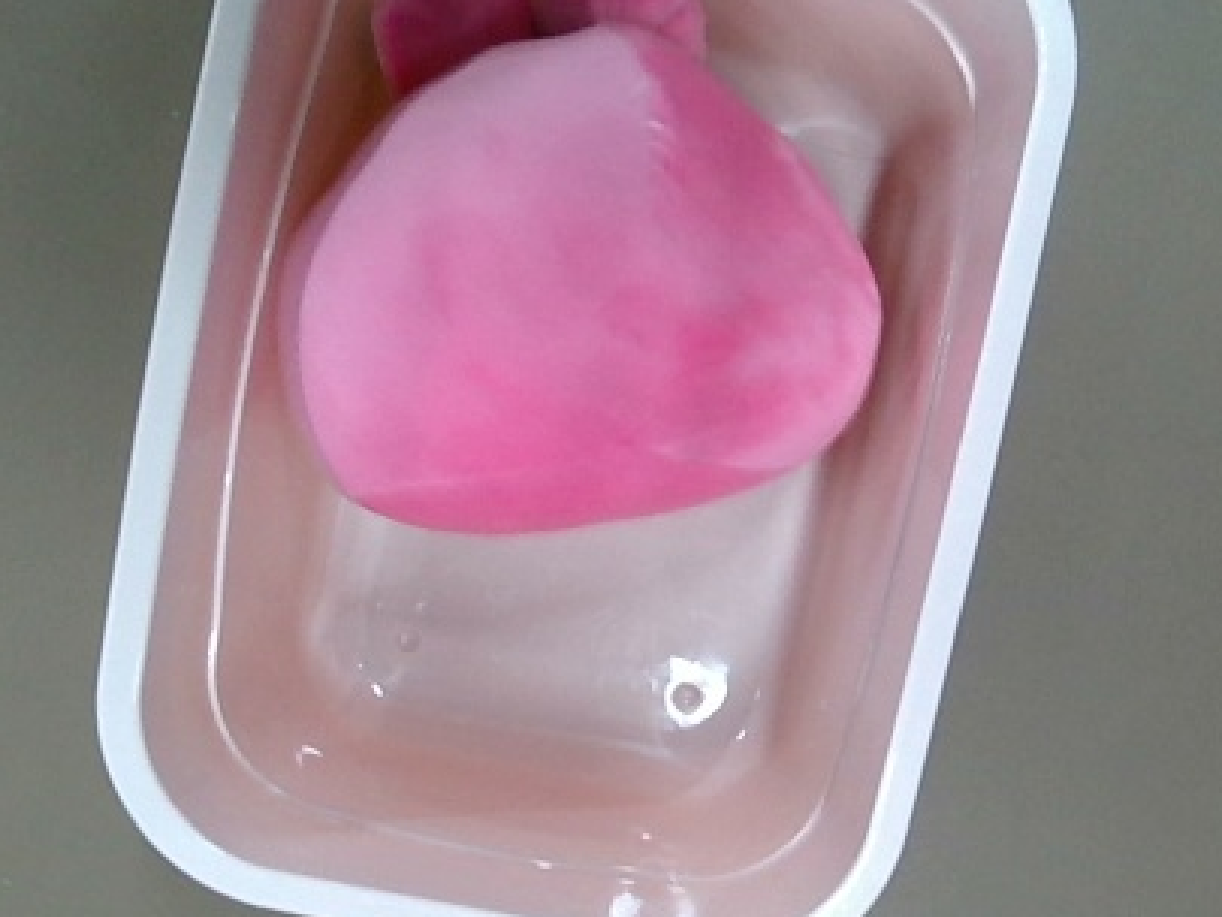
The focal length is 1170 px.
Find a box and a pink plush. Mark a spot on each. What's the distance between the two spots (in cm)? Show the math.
Box: at (623, 746), depth: about 46.8 cm
Pink plush: at (580, 300), depth: about 33.9 cm
Difference in the image plane: about 14.5 cm
Depth difference = 46.8 - 33.9 = 12.9 cm
Distance = sqrt(difference in the image plane^2 + depth difference^2) = sqrt(14.5^2 + 12.9^2) = 19.4 cm
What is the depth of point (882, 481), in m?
0.423
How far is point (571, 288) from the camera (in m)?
0.338
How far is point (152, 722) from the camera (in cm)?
31.9
